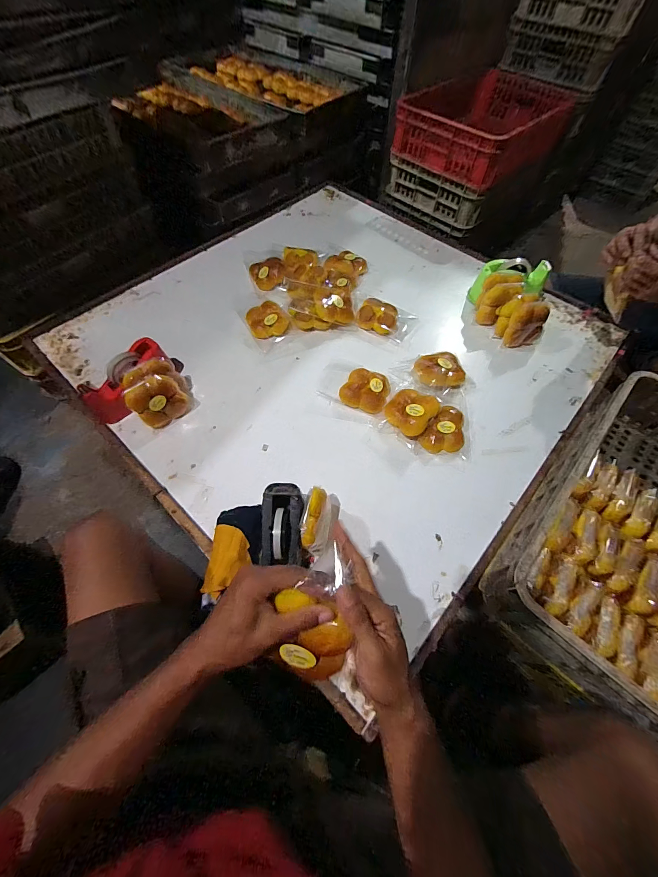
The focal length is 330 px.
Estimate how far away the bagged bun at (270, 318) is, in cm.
90.5
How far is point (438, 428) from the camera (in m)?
0.727
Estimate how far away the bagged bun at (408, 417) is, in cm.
75.2
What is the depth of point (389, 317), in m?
0.902
